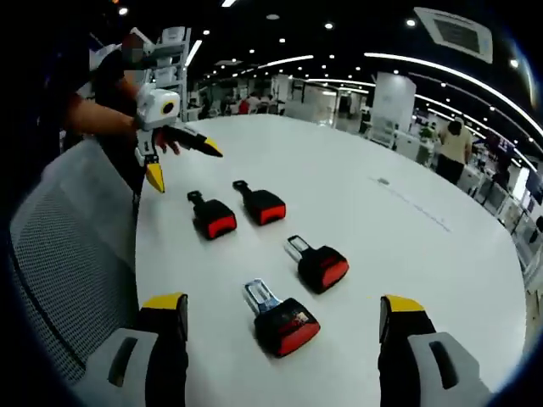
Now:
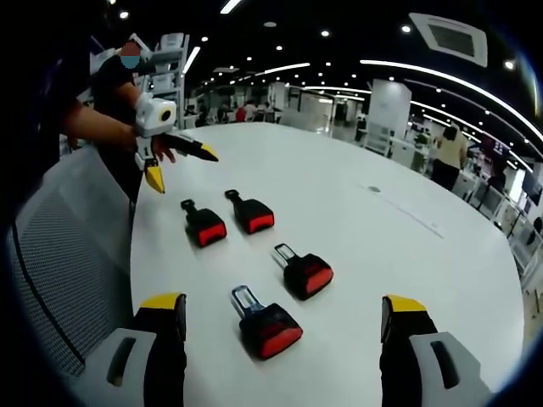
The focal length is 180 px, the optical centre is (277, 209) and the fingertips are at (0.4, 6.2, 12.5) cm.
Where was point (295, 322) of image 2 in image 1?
[313, 317]
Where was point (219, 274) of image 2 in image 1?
[230, 267]
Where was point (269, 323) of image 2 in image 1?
[286, 319]
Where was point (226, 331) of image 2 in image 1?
[240, 328]
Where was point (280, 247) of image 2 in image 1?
[293, 239]
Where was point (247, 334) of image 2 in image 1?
[262, 331]
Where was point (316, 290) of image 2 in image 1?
[331, 283]
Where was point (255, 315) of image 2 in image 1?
[271, 311]
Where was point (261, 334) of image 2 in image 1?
[278, 331]
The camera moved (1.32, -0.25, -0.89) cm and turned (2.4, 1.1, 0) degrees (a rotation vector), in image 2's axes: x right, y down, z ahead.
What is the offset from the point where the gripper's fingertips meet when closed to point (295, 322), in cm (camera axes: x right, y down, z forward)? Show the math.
Match in image 1: (313, 317)
Lens distortion: too large to triangulate
Estimated depth ≈ 15.0 cm
Right of the camera ≈ 1.7 cm
Down from the camera ≈ 11.1 cm
From the fingertips = (right, down, depth) - fingertips = (1.7, 11.1, 15.0) - (0.4, 6.2, 12.5) = (1.3, 4.9, 2.5) cm
Is that point where the fingertips would close? no
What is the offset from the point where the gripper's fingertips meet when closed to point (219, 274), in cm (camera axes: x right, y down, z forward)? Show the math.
Match in image 1: (230, 267)
Lens distortion: small
With the camera's turn undone = (230, 267) rotated by (-2.4, -1.1, 0) degrees = (226, 276)
Disparity in x = 226 - 219 = 7 px, too small to triangulate
Estimated depth ≈ 21.7 cm
Right of the camera ≈ -7.7 cm
Down from the camera ≈ 8.5 cm
From the fingertips = (right, down, depth) - fingertips = (-7.7, 8.5, 21.7) - (0.4, 6.2, 12.5) = (-8.1, 2.3, 9.2) cm
Is that point where the fingertips would close? no
